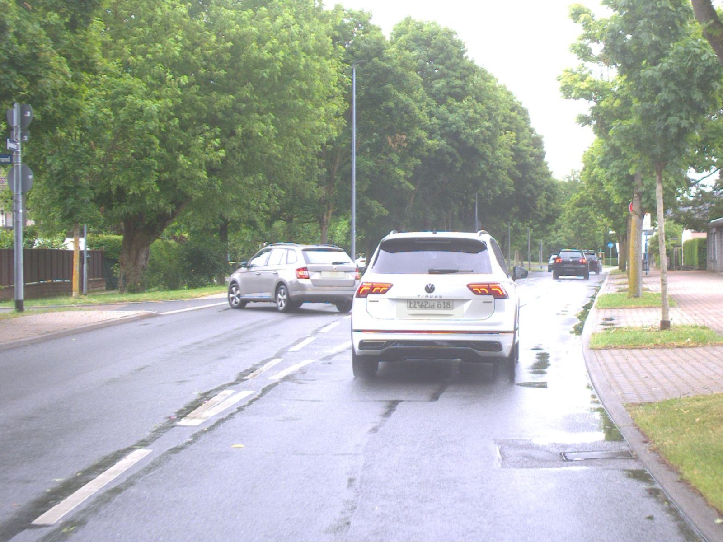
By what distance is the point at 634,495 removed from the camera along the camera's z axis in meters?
9.33

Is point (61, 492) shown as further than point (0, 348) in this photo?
No

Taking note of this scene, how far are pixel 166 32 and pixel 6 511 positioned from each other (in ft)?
137

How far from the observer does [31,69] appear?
21.4m

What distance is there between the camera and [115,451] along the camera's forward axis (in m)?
11.0

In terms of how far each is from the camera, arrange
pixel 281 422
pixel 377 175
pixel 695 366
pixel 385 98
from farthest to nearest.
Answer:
1. pixel 377 175
2. pixel 385 98
3. pixel 695 366
4. pixel 281 422

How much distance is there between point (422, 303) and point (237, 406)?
2.92 m

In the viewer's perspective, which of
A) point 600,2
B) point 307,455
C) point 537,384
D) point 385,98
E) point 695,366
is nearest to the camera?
point 307,455

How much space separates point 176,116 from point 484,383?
3460 cm

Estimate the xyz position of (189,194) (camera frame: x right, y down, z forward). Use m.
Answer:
(-6.05, -2.66, 54.61)

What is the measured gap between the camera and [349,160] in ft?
214

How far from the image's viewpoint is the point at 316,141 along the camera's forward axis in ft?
184

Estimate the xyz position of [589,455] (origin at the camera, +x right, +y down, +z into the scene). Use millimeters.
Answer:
(1645, 1326, 11171)

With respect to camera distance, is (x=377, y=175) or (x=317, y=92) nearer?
(x=317, y=92)

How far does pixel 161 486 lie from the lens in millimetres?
9468

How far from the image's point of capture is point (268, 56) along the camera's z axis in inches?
1975

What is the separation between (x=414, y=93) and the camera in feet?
207

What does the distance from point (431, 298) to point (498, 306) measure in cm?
70

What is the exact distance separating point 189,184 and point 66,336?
28.2 metres

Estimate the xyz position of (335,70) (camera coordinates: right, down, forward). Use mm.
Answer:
(-909, -6890, 53535)

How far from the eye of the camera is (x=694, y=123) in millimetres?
23194

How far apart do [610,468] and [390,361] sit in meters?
6.25

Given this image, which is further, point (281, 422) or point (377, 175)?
point (377, 175)
